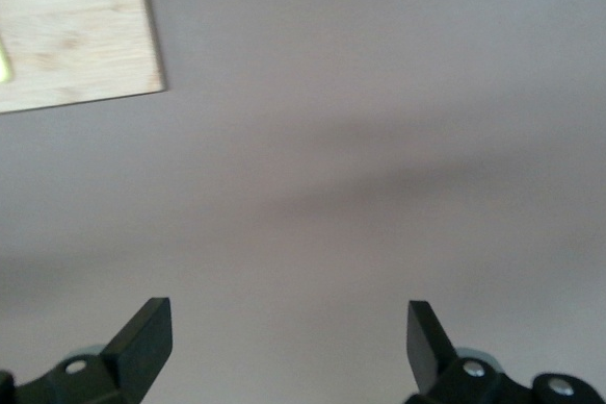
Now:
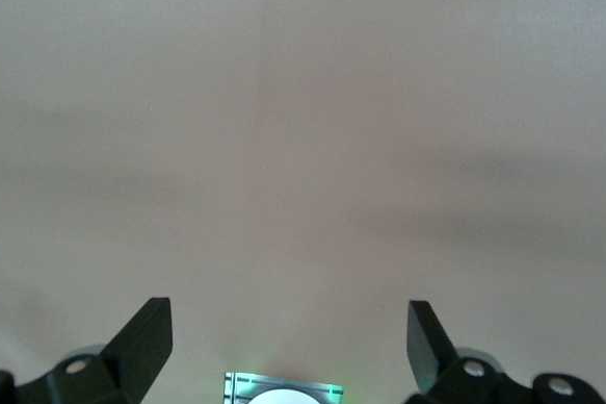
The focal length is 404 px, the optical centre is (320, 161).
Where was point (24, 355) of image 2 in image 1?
out of view
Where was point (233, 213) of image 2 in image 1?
[376, 313]
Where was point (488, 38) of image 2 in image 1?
[571, 83]
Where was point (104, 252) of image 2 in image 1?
[251, 397]
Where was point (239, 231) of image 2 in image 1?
[385, 328]
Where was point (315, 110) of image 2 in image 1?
[435, 192]
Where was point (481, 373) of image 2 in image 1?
on the gripper
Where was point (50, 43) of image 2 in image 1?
[160, 206]
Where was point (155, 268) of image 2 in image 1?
[307, 393]
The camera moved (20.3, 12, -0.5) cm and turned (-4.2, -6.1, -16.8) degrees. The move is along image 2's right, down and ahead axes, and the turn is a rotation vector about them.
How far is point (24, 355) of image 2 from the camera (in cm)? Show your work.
In image 1: out of view, so can't triangulate
Depth by eye: about 66.3 cm
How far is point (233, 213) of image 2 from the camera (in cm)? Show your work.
In image 1: (376, 313)
Lens distortion: small
Corrected for the turn = (376, 313) rotated by (4.2, 6.1, 16.8) degrees = (376, 298)
Disparity in x = 376 - 233 = 143 px
Pixels from centre = 376 - 320 = 56 px
Depth = (focal length * move right - pixels from centre * move ahead) / disparity = (404 * 20.3 - 56 * (-0.5)) / 143 = (8201.2 - (-28)) / 143 = 8229.2 / 143 = 57.5 cm
